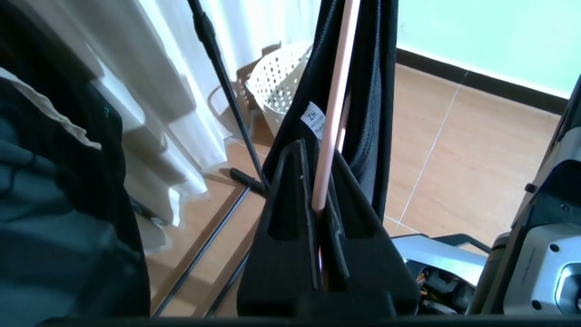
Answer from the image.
How far off is the spot at <290, 27> from whoever took this picture, in m?
around 1.39 meters
what is distance of the spot at <527, 65> to the camera
Report lengths in m.
around 1.25 meters
Can you estimate how far the spot at <548, 86> is from the spot at <211, 121>, in m?
around 1.46 meters
Work out how far the spot at <92, 285> is from the camera's viewpoint. Report lengths in m.
around 0.40 meters
camera to the spot at <512, 17> distance pls
Report lengths in m.
around 1.15 meters
Distance between the spot at <527, 65> and the spot at <408, 131> please
Report lengths in m.
around 0.55 meters
